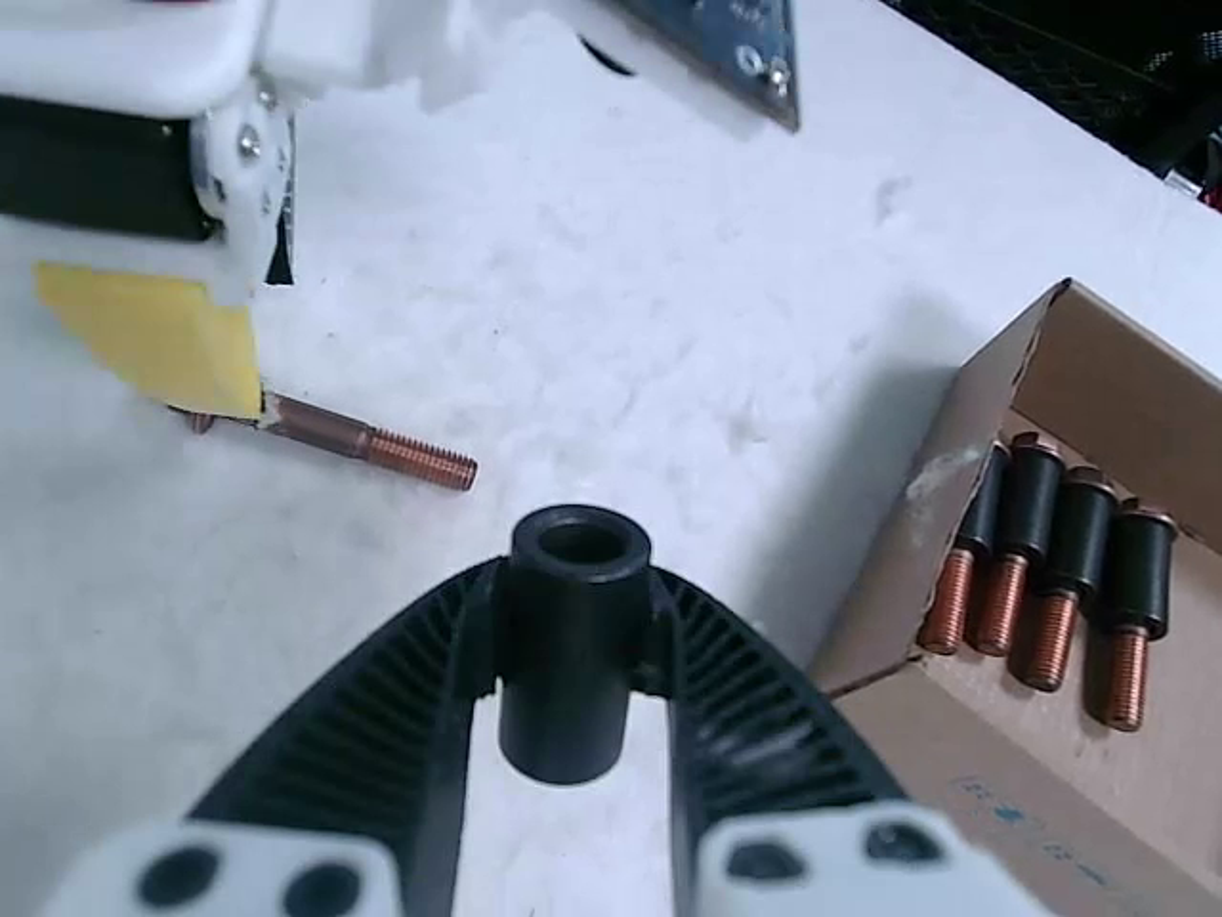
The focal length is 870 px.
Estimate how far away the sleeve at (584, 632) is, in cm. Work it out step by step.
Real span: about 4.1 cm
Edge pixels: (584, 507), (584, 782)
Span in pixels = 782 - 507 = 275 px
Depth = focal length * real span / span in pixels = 870 * 4.1 / 275 = 13.0 cm
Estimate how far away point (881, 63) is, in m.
0.369
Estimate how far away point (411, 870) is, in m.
0.078
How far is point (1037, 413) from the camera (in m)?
0.291
